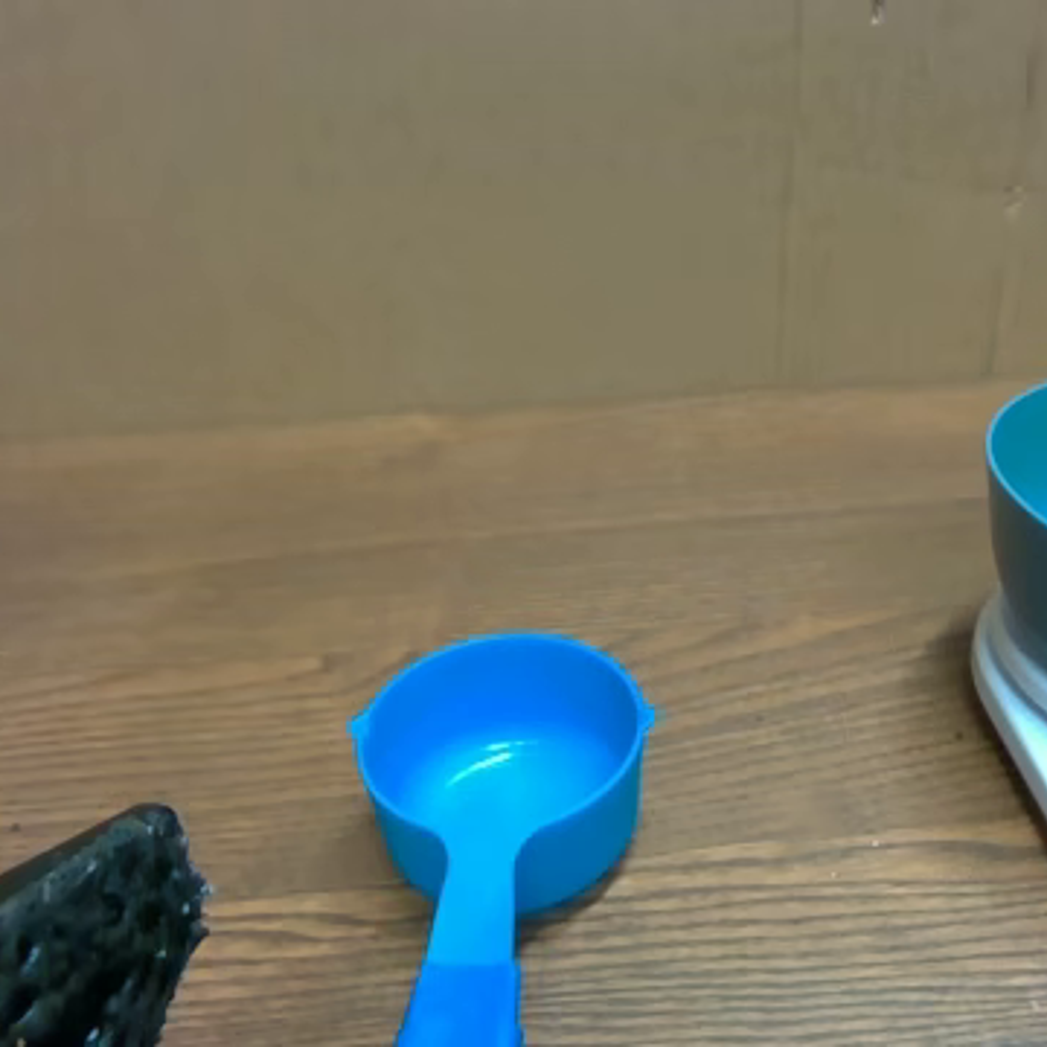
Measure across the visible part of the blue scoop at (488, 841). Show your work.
Actual size: about 6.9 cm
Edges: (395, 856), (634, 820)
Size in pixels = sqrt((634 - 395)^2 + (856 - 820)^2) = 242 px
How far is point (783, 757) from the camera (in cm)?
34.0
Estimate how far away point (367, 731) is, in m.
0.28
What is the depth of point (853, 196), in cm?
58.2
